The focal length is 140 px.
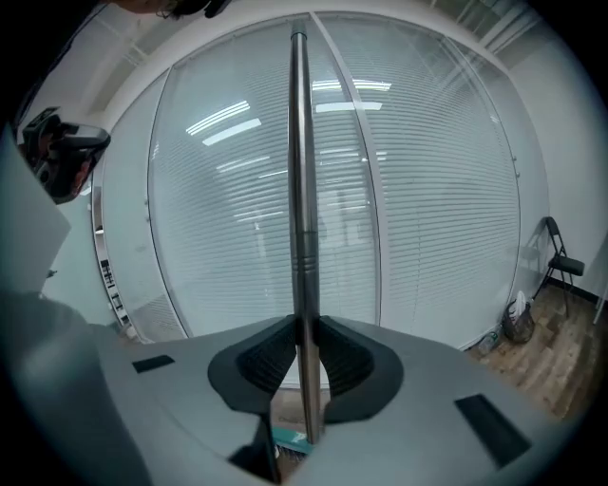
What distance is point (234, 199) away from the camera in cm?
48.0

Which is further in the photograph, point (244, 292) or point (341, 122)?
point (244, 292)

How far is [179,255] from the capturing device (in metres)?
0.549

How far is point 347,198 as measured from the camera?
0.445 metres

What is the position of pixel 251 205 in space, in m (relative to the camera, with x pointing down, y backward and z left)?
(-0.140, -0.478, 0.195)

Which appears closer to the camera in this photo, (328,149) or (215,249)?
(328,149)

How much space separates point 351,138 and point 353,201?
0.223 metres

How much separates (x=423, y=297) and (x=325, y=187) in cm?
57.9

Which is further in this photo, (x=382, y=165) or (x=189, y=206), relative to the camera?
(x=189, y=206)

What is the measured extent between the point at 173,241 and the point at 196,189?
0.284m

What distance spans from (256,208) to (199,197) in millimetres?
270

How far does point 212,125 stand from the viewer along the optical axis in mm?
435

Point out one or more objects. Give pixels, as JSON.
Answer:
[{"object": "pole", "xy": [300, 209]}]

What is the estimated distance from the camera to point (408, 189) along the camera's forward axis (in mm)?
411

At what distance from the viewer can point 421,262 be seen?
0.448 m

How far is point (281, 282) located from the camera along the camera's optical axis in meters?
0.517

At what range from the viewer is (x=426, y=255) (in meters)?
0.443

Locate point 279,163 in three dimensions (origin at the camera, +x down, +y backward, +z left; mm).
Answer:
(-277, -444, 90)
